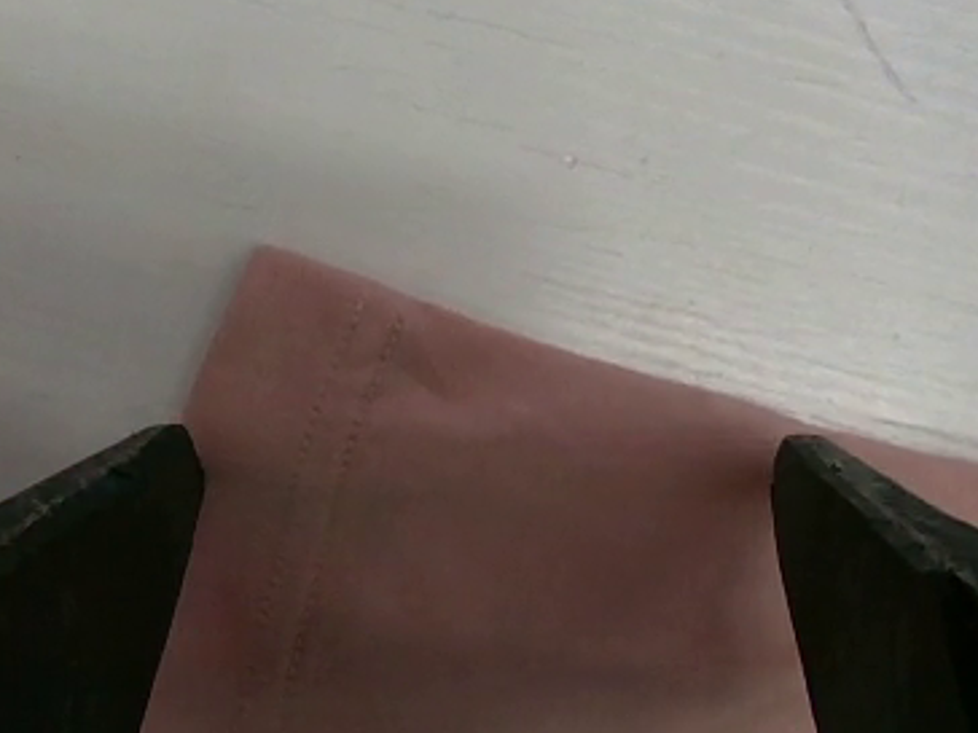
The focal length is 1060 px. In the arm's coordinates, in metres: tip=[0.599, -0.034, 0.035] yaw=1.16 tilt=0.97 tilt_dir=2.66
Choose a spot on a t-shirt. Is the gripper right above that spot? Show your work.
T-shirt: pixel (482, 677)
Spot straight below the gripper: (474, 453)
Error right in the picture ≈ 0.002 m
Error up in the picture ≈ -0.034 m
Picture right, in the arm's axes = (cos(yaw), sin(yaw)) = (cos(1.16), sin(1.16)) = (0.399, 0.917)
Picture up, in the arm's axes = (-sin(yaw), cos(yaw)) = (-0.917, 0.399)
Move = error right × picture right + error up × picture up = 0.002 × (0.399, 0.917) + (-0.034) × (-0.917, 0.399) = (0.032, -0.012) m
New position = tip + move = (0.599, -0.034) + (0.032, -0.012) = (0.631, -0.046) m
Distance to move = √(0.032² + (-0.012)²) = 0.034 m
Lined up (within 0.02 m)? 0.034 ≥ 0.02, so no
